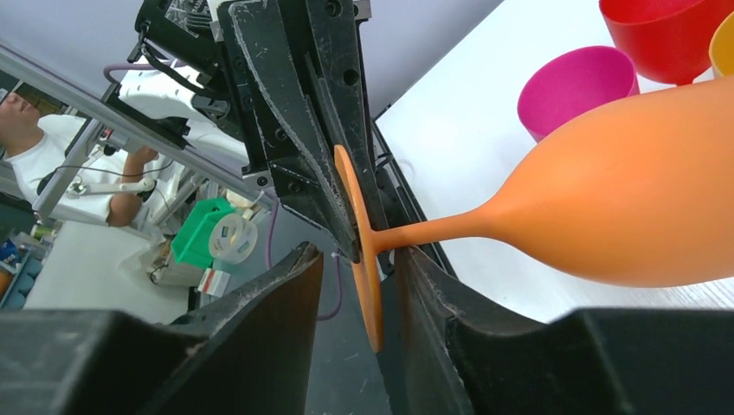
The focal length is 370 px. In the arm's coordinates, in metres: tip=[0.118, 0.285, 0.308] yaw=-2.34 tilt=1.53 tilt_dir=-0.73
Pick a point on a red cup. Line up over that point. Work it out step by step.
Red cup: pixel (661, 29)
Going straight down, the gripper lands at: (357, 251)
Gap right in the picture ~ 0.156 m
Gap up in the picture ~ 0.186 m
Picture right, in the arm's axes = (cos(yaw), sin(yaw)) = (cos(-2.34), sin(-2.34)) = (-0.696, -0.718)
Picture up, in the arm's axes = (-sin(yaw), cos(yaw)) = (0.718, -0.696)
Move = gap right * picture right + gap up * picture up = 0.156 * (-0.696, -0.718) + 0.186 * (0.718, -0.696) = (0.025, -0.241) m
Target = tip + move = (0.118, 0.285) + (0.025, -0.241) = (0.143, 0.044) m
Length of the move = sqrt(0.025**2 + (-0.241)**2) = 0.242 m
Already lined up (within 0.02 m)? 0.242 >= 0.02, so no
